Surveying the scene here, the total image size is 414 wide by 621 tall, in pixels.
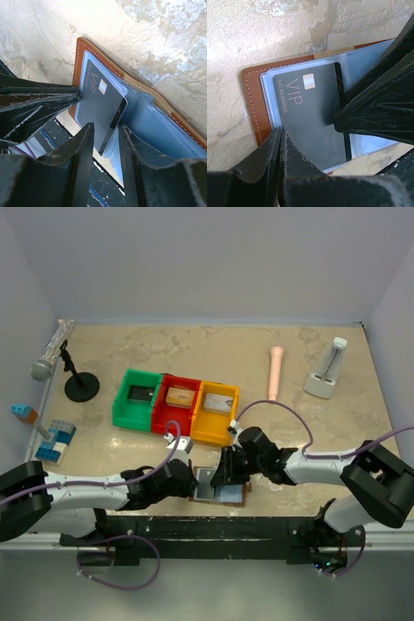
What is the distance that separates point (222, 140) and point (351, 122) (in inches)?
3.56

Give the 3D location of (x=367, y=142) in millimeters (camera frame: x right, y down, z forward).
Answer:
(51, 35, 187)

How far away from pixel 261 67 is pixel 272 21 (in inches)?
1.38

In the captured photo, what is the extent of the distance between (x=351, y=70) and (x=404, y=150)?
126 millimetres

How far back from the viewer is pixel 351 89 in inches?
6.36

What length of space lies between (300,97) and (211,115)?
6.4 cm

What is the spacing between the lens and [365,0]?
0.606ft

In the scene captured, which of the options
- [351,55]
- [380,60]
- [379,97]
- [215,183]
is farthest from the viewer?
[351,55]

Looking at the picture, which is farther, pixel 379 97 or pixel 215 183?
pixel 379 97

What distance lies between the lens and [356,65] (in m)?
0.170

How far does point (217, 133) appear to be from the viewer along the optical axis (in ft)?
0.435

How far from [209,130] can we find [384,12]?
187 millimetres

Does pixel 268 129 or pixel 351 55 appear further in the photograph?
pixel 351 55

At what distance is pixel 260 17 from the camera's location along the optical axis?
0.139 meters

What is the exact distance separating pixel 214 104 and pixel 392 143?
0.175 metres

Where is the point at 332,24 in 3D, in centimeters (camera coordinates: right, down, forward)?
(1.8, -6.6, 17.0)

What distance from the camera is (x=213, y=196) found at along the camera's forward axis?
29 millimetres

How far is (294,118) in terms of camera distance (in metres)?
0.151

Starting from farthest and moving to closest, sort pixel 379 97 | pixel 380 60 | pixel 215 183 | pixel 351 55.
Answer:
1. pixel 351 55
2. pixel 380 60
3. pixel 379 97
4. pixel 215 183

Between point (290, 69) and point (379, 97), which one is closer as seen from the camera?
point (379, 97)

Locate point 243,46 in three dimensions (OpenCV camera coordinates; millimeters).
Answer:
(-47, -40, 135)

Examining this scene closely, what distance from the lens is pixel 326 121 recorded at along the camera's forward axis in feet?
0.532

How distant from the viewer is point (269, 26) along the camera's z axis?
0.143 meters
